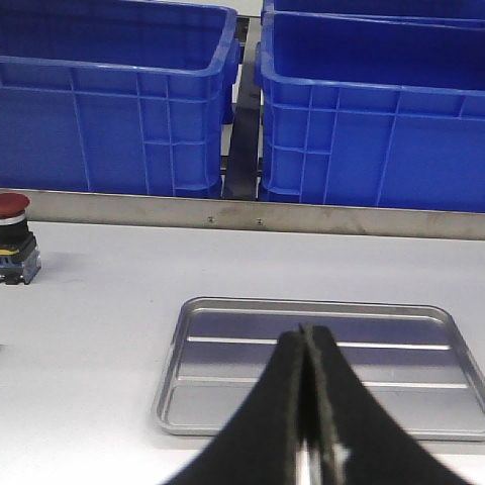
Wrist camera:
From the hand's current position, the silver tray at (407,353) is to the right.
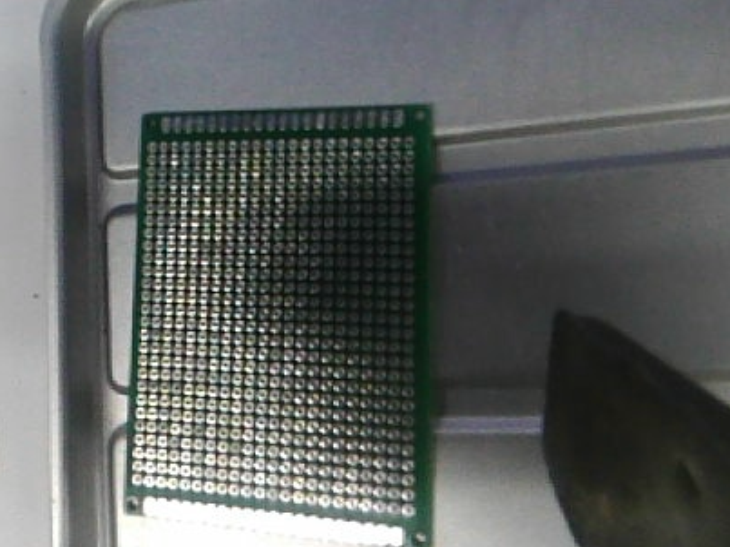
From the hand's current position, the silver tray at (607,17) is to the right.
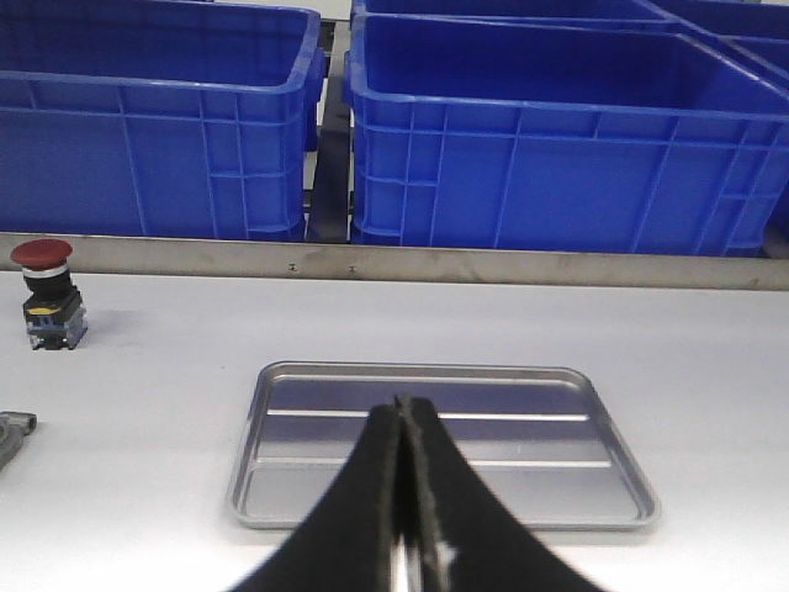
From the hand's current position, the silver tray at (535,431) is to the right.
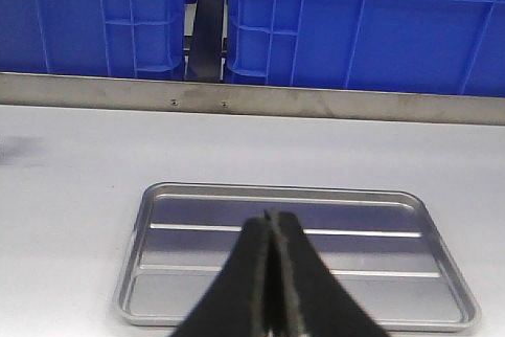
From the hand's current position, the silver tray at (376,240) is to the right.
